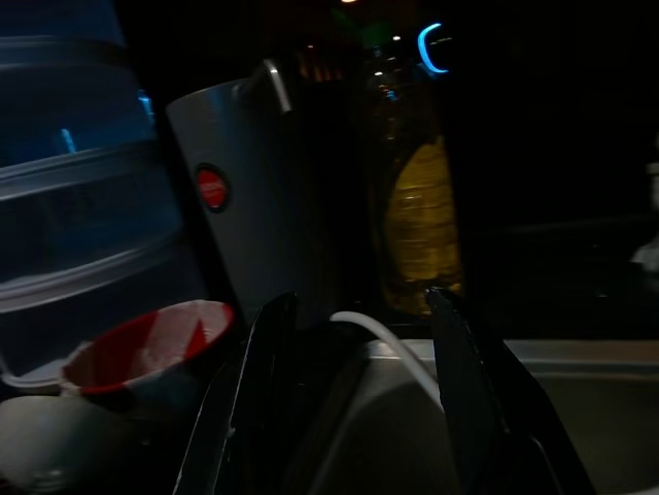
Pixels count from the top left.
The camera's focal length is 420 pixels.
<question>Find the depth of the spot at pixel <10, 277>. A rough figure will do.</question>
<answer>Roughly 0.43m from the viewpoint.</answer>
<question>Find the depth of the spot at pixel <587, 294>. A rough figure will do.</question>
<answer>Roughly 0.37m from the viewpoint.</answer>
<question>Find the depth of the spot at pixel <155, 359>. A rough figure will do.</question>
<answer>Roughly 0.38m from the viewpoint.</answer>
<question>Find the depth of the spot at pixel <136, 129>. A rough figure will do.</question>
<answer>Roughly 0.51m from the viewpoint.</answer>
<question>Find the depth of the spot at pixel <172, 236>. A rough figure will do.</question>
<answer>Roughly 0.47m from the viewpoint.</answer>
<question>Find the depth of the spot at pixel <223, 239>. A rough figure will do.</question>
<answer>Roughly 0.41m from the viewpoint.</answer>
